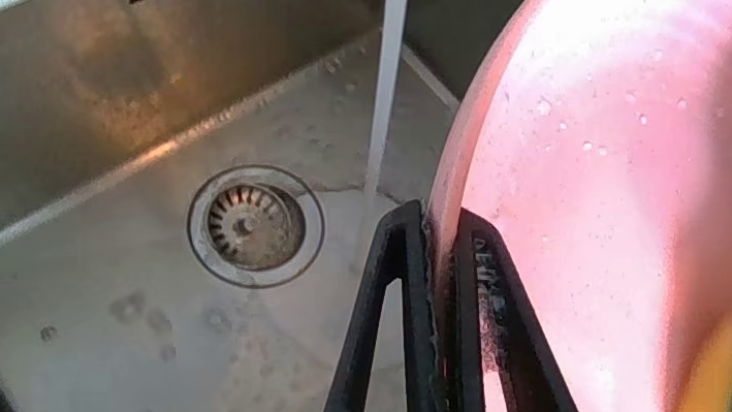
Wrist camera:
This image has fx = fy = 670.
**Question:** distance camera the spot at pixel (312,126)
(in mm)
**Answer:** ~647 millimetres

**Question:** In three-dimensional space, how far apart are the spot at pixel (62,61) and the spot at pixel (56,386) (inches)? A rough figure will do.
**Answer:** ~9 inches

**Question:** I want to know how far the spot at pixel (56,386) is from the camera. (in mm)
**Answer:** ~502 millimetres

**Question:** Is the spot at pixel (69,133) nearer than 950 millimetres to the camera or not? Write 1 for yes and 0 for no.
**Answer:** 1

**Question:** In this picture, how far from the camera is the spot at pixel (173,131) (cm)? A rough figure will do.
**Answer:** ~61 centimetres

